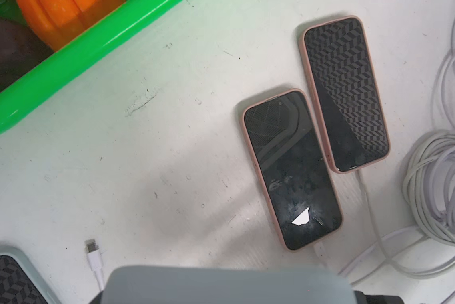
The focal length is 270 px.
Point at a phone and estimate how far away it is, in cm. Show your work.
Location: (277, 123)
Opposite edges: (268, 98), (316, 240)
Apparent size = sqrt((316 - 268)^2 + (240 - 98)^2) = 150 px
Real size ≈ 14.9 cm
Depth = focal length * real size / apparent size = 270 * 14.9 / 150 = 26.8 cm
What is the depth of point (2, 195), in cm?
23.6
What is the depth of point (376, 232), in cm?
30.4
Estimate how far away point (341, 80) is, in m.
0.288
